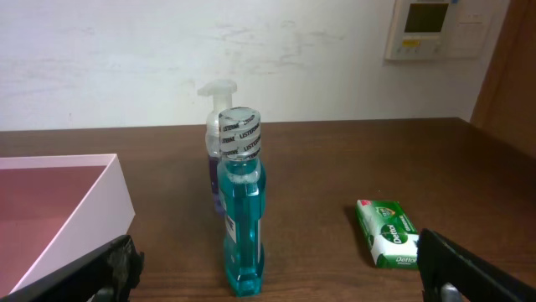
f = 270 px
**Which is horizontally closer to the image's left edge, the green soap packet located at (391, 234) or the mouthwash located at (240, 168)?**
The mouthwash

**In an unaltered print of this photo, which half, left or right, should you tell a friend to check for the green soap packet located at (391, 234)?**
Right

